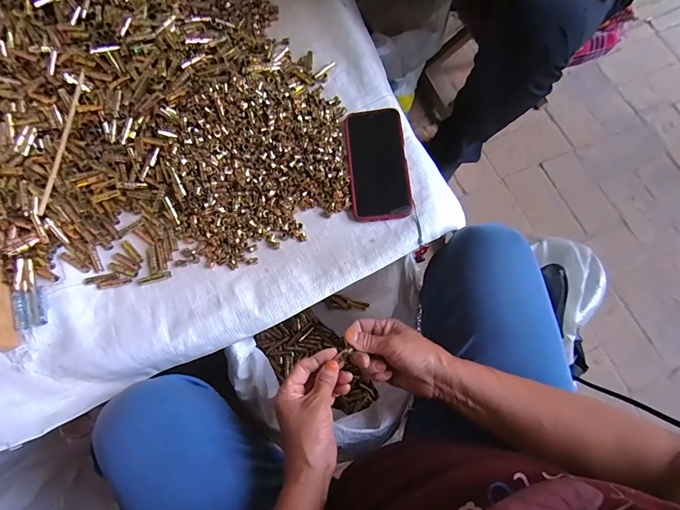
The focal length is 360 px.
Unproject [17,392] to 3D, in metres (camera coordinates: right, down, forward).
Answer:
(-0.366, 0.156, 0.401)

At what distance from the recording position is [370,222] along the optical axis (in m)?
0.486

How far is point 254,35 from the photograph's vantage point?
0.555m

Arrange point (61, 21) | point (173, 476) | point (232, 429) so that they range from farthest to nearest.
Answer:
point (61, 21) > point (232, 429) > point (173, 476)

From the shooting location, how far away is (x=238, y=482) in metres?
0.385

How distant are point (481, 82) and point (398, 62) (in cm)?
15.6

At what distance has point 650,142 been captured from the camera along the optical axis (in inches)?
37.77

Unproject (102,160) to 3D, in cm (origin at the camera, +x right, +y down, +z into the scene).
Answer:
(-32.8, -13.0, 48.8)

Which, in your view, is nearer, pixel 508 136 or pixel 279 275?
pixel 279 275

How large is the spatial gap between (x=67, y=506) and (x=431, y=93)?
136.9cm

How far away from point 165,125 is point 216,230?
6.19 inches

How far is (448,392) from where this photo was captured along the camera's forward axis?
38.4 cm

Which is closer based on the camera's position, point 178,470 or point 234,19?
point 178,470

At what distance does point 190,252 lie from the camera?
47.7cm

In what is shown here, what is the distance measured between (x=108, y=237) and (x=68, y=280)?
0.072 meters

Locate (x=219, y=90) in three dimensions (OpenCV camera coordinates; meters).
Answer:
(-0.159, -0.218, 0.470)

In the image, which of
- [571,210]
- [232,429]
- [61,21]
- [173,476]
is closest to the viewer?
[173,476]

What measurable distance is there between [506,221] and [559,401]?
2.224 ft

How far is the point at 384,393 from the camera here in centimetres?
50.8

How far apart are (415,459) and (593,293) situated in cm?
59.1

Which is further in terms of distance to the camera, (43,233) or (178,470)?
(43,233)

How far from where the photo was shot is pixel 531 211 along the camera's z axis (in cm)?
93.2

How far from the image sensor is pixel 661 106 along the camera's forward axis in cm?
98.7
